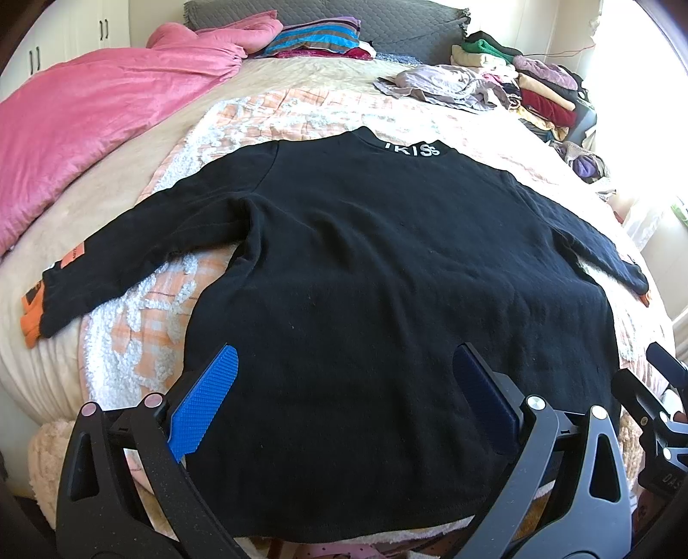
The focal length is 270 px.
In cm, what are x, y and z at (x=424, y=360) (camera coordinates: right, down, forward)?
(5.3, 5.6, 16.1)

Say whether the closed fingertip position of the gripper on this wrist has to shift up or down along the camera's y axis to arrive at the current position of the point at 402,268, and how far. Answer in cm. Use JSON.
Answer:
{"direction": "up", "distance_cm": 3.9}

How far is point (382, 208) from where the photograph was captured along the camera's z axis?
0.26 meters

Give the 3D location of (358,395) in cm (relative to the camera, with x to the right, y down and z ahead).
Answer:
(0.9, 7.4, 15.0)

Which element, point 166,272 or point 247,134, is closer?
point 166,272

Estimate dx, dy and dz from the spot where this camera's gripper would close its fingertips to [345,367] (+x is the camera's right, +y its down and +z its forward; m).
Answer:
(0.001, 0.022, 0.026)

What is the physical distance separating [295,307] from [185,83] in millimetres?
792

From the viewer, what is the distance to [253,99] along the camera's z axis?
427 mm

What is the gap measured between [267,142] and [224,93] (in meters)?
0.54

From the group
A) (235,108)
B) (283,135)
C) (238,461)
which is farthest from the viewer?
(235,108)

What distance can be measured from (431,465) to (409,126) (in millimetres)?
526

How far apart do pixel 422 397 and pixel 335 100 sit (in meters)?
0.59

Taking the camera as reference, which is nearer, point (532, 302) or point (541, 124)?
point (532, 302)

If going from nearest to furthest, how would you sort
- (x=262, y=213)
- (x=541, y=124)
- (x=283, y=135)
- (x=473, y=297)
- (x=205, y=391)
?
(x=205, y=391) → (x=473, y=297) → (x=262, y=213) → (x=283, y=135) → (x=541, y=124)

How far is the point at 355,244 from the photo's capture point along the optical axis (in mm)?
215

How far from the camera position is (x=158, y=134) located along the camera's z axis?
411mm

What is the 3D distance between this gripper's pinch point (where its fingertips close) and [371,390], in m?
0.04

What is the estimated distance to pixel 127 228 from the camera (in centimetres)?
21.6

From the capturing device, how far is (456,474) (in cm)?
12.9

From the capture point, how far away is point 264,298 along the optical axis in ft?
0.56

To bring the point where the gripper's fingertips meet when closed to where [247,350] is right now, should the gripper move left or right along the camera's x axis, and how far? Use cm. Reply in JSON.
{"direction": "left", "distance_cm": 5.9}

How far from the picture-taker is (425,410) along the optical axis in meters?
0.15

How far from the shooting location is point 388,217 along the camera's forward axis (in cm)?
25.1

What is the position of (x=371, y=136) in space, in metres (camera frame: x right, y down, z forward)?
(0.040, -0.198, 0.344)

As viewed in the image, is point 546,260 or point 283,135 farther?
point 283,135

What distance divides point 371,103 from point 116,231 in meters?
0.57

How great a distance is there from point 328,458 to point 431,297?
5.01 inches
